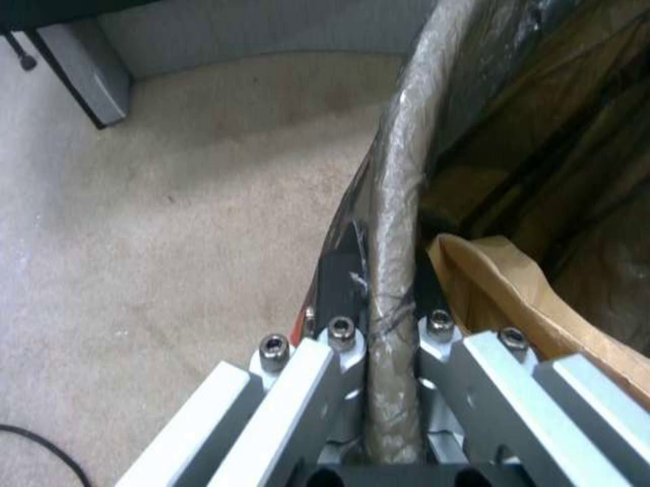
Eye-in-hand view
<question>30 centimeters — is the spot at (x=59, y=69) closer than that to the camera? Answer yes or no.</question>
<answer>No.</answer>
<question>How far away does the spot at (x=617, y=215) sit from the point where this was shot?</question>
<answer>The spot at (x=617, y=215) sits about 20.9 centimeters away.</answer>
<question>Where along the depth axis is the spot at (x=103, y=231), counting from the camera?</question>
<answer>Close to 53.8 centimeters.</answer>
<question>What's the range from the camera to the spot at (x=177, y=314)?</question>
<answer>Around 46.7 centimeters.</answer>
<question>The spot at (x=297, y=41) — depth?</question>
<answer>It's roughly 64.2 centimeters from the lens.</answer>
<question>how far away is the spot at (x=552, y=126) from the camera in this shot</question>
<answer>That's 18.9 centimeters.</answer>
